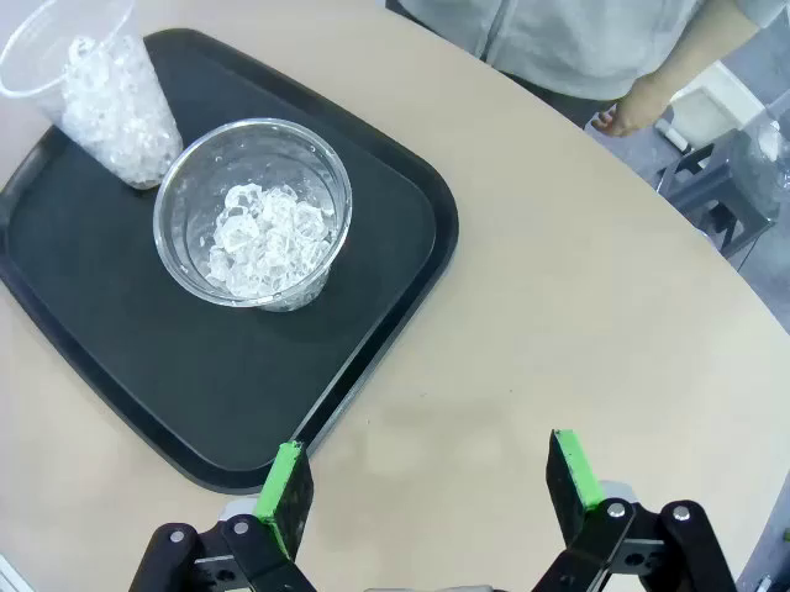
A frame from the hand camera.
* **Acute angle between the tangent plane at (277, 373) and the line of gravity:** 90°
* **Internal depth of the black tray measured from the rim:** 13 mm
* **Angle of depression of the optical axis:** 76°
